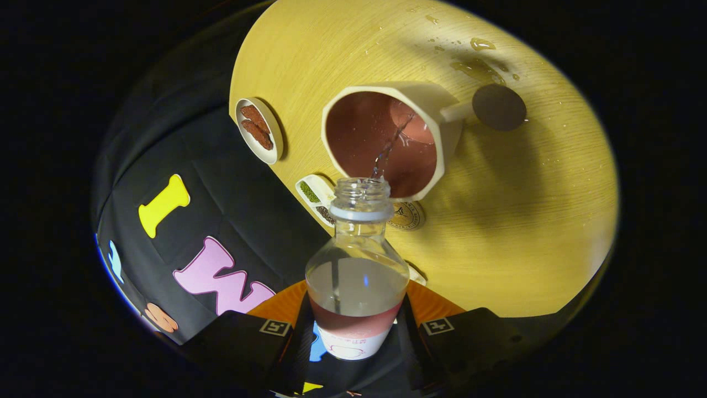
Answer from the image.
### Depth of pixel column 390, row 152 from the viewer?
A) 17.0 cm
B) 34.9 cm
A) 17.0 cm

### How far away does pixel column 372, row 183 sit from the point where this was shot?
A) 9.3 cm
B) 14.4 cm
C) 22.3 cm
A) 9.3 cm

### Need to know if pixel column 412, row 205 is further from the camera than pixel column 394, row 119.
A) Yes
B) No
A) Yes

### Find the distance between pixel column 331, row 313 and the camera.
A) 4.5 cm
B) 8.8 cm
B) 8.8 cm

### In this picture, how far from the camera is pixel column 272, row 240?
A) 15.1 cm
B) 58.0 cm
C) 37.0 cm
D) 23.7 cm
B) 58.0 cm

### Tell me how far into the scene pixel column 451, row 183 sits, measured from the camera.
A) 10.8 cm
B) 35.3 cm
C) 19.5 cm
C) 19.5 cm

